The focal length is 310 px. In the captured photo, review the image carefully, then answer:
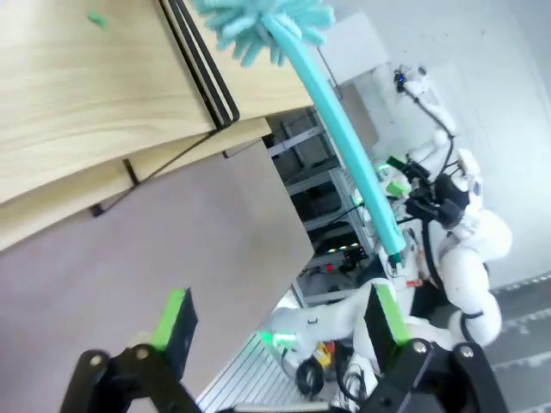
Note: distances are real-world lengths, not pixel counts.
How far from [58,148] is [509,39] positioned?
11.374ft

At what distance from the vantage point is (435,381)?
8.6cm

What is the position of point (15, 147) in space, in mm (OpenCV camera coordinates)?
(-165, -40, 145)

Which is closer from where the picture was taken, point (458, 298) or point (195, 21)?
point (195, 21)

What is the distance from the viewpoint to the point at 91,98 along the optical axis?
0.199m

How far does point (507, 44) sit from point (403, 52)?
112.8 cm

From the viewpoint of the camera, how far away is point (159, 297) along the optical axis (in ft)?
1.850

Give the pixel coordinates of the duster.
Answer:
(344, 158)

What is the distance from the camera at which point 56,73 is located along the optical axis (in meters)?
0.175

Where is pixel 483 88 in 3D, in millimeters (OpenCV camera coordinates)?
(2038, -1211, 2429)

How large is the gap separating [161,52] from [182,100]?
0.058 meters

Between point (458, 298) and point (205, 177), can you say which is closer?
point (458, 298)

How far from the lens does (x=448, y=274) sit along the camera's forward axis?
58.0 centimetres

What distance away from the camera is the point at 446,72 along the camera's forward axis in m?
2.561

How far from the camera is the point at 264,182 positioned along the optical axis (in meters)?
0.946

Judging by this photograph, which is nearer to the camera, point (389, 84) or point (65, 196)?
point (65, 196)

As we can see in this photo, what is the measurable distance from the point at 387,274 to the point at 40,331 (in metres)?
1.992

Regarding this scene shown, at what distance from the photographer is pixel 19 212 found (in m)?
0.269
